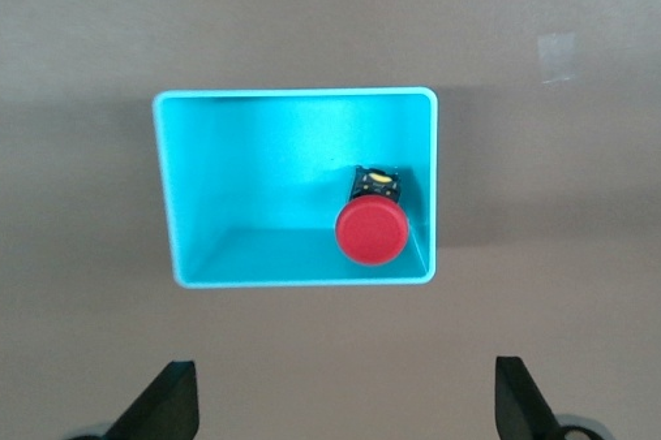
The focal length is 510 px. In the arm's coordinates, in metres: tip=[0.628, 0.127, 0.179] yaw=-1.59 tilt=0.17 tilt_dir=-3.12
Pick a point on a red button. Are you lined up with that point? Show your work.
Red button: at (372, 225)
Spot straight below the gripper: (359, 248)
Gap right in the image ≈ 0.007 m
Gap up in the image ≈ 0.012 m
Image right, in the arm's axes = (cos(yaw), sin(yaw)) = (cos(-1.59), sin(-1.59)) = (-0.019, -1.000)
Image up, in the arm's axes = (-sin(yaw), cos(yaw)) = (1.000, -0.019)
Move = gap right × image right + gap up × image up = 0.007 × (-0.019, -1.000) + 0.012 × (1.000, -0.019) = (0.012, -0.007) m
Goal = tip + move = (0.628, 0.127) + (0.012, -0.007) = (0.640, 0.120) m
Length of the move = √(0.012² + (-0.007)²) = 0.014 m
Lined up (within 0.02 m)? 0.014 < 0.02, so yes
